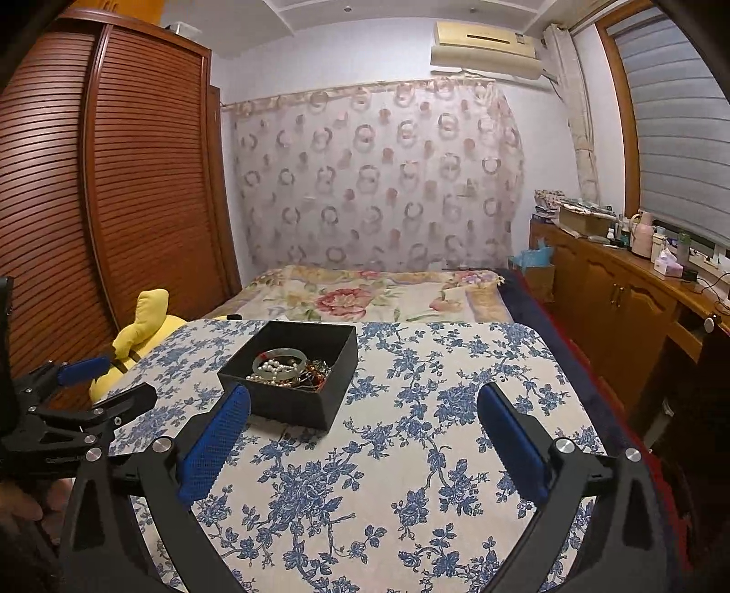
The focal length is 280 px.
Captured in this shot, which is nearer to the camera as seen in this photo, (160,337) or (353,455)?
(353,455)

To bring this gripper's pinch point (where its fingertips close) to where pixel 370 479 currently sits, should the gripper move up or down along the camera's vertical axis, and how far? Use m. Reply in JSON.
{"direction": "down", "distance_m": 0.116}

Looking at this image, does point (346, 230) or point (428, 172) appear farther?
point (346, 230)

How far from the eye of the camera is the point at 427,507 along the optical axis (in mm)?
184

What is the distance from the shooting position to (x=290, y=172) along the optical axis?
200.0 centimetres

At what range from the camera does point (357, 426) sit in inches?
10.89

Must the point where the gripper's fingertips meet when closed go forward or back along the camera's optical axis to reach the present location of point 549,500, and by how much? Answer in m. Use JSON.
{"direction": "back", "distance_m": 0.087}

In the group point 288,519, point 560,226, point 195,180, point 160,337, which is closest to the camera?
point 288,519

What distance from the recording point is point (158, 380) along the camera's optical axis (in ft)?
1.141

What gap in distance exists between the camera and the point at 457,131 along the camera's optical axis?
1714 mm

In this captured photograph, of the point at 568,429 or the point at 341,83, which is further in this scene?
the point at 341,83

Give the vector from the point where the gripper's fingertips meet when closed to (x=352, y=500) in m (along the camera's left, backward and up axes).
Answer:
(0.010, -0.068, -0.126)

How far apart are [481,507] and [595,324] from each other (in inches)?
59.30

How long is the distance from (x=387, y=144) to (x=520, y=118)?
1.123m

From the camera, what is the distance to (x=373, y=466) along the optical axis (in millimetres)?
229

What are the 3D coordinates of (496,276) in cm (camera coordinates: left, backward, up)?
(-69.4, -134.7, 16.5)

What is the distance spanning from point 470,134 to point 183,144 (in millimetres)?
1885

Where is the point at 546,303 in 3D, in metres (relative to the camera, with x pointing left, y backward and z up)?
(-1.255, -1.639, 0.033)

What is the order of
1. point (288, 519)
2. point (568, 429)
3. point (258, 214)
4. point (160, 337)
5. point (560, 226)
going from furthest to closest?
point (258, 214), point (560, 226), point (160, 337), point (568, 429), point (288, 519)

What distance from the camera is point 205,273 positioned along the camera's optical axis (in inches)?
48.06

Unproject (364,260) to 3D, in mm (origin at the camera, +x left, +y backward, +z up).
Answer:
(-6, -2246, 383)

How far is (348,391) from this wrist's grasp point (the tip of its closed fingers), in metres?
0.210

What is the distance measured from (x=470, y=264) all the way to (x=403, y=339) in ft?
6.314

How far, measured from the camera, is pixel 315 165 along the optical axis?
1.964 m

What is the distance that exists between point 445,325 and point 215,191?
1.355 m

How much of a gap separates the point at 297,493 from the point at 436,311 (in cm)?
98.3

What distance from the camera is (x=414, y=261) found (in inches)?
86.75
